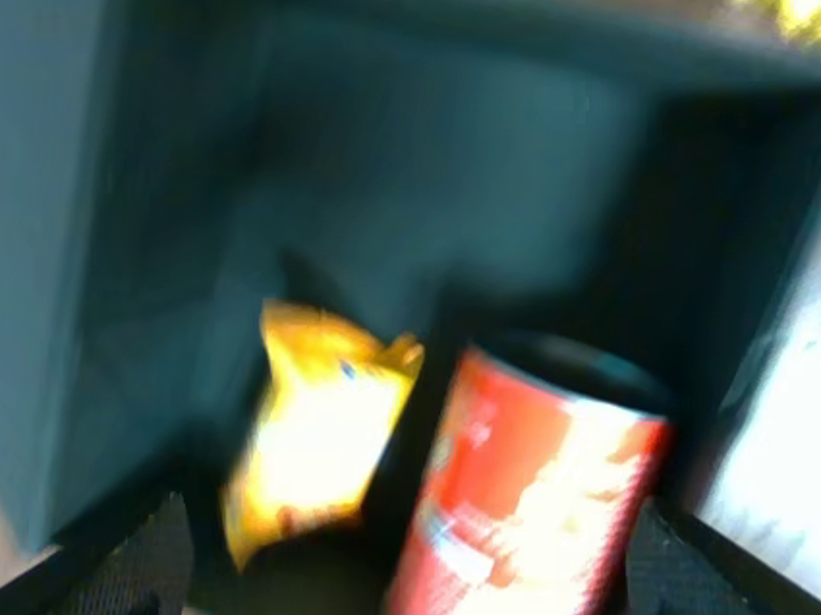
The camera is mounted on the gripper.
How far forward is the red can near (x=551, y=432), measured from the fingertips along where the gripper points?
Roughly 2.6 inches ahead of the tips.

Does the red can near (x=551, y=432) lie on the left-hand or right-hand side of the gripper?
I'd say right.

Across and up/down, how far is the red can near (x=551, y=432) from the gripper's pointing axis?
You'd move 1.6 inches to the right and 1.3 inches down.

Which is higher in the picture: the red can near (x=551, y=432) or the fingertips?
In the picture, the red can near (x=551, y=432) appears higher than the fingertips.

